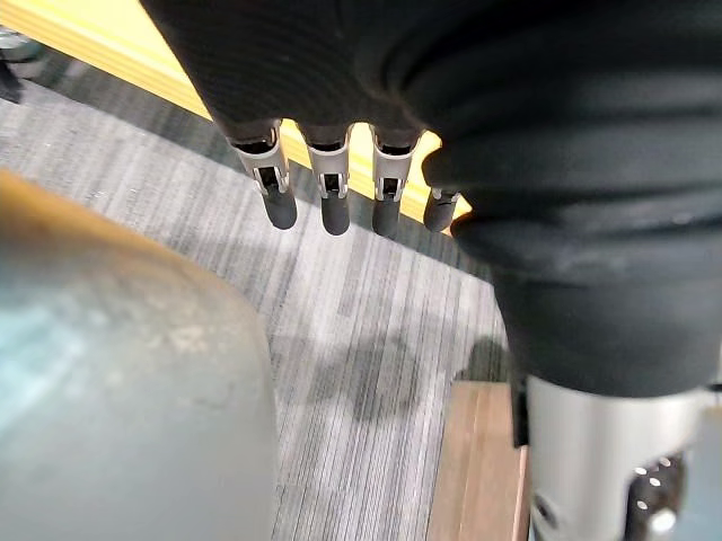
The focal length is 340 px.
Say the depth of the dark ribbed cover at 587,193. Answer in cm. Return JSON. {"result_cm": 4.9}
Can you tell if the spot at 152,147 is closer to the camera than the spot at 237,76? Return JSON. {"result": false}
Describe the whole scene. A black robotic hand with grey finger joints and dark fingertips hangs over a grey striped carpet. A bright yellow surface runs behind the fingers, and a large, blurry pale object fills the lower left. A brown, wooden-looking piece is near the bottom, beside a white and black part of the robot.
What depth does the camera see the spot at 280,464 at in cm? Return JSON. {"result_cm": 49.3}
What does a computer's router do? Directs data between networks
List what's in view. A black robotic hand with grey-jointed fingers, a striped grey carpet, a yellow edge, a brown wooden-looking piece and a large blurry pale object.
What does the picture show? It shows a close-up of a black robotic hand above a grey striped carpet, with a yellow surface behind it and a blurry pale object to the left.
